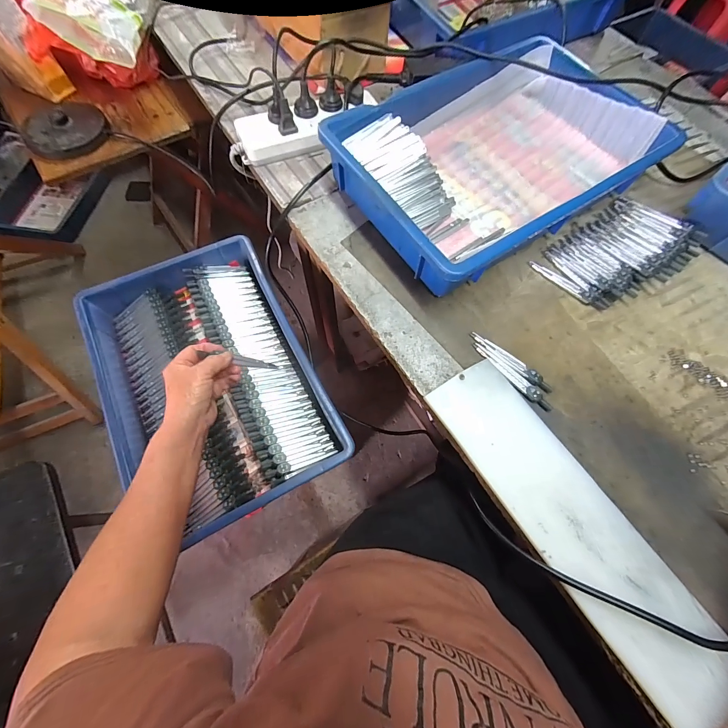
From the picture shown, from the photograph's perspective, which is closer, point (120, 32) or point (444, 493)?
point (444, 493)

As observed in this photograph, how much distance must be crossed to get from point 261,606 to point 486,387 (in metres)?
0.413

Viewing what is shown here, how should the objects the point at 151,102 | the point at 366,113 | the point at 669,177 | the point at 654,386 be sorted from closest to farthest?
1. the point at 654,386
2. the point at 366,113
3. the point at 669,177
4. the point at 151,102

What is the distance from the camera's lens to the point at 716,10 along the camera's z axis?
1165 millimetres

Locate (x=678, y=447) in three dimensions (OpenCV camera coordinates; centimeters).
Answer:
(35.0, 9.3, 35.8)

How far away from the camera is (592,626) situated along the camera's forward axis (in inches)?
11.52

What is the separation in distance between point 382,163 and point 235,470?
1.504 feet

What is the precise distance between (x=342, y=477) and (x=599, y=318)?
2.417 feet

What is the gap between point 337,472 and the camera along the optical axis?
3.048 ft

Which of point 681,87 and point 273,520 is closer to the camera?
point 681,87

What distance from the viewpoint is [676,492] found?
34.1 cm

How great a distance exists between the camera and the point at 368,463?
945 millimetres

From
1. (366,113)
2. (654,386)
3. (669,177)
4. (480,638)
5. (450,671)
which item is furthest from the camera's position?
(669,177)

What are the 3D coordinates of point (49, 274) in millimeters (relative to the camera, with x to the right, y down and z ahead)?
(-1081, -308, 1107)

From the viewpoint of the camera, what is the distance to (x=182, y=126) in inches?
25.72

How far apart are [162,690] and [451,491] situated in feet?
1.055

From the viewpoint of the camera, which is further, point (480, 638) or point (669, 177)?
point (669, 177)

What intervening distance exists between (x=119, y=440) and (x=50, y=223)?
1181 millimetres

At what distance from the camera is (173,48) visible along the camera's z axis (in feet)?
1.869

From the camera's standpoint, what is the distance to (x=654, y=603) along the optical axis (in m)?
0.293

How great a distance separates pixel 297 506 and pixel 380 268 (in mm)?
726

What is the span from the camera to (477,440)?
1.144 feet

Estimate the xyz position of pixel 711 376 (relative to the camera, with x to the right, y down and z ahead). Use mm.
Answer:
(411, 15, 381)
